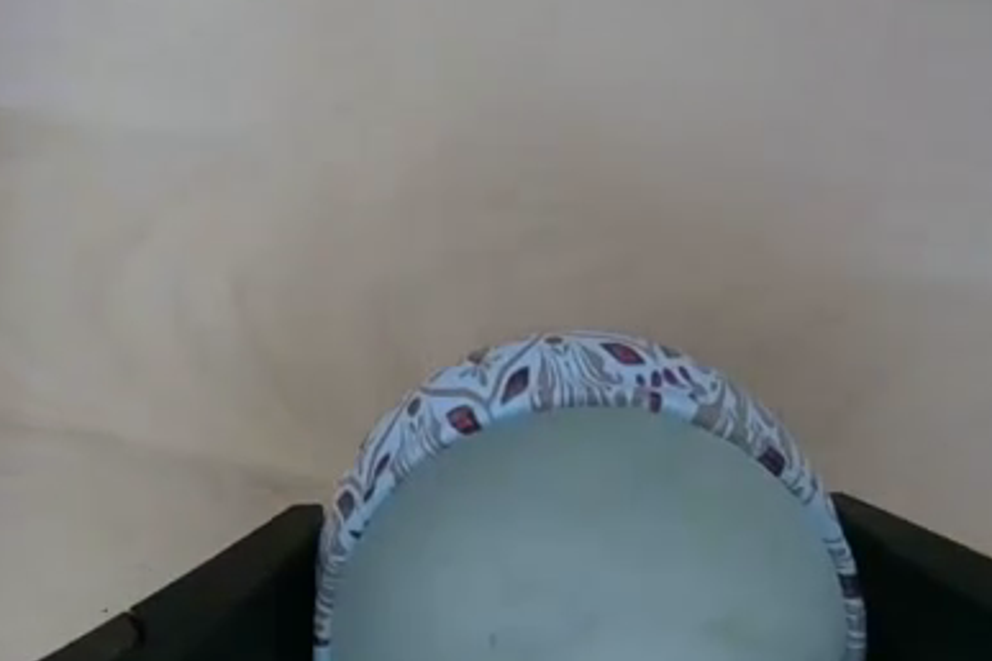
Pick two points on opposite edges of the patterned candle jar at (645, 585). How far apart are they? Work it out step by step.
Real size ≈ 5.8 cm
Edges: (321, 585), (857, 585)
Size in the image = 857 − 321 = 536 px
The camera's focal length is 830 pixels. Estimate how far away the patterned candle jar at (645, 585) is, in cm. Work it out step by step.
Distance from the camera = focal length × real size / size in the image = 830 × 5.8 / 536 = 9.0 cm
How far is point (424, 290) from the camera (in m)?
0.13
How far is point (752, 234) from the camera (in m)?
0.12
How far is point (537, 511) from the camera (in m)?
0.09
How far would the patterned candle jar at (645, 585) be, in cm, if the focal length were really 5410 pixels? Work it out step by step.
Distance from the camera = focal length × real size / size in the image = 5410 × 5.8 / 536 = 58.5 cm
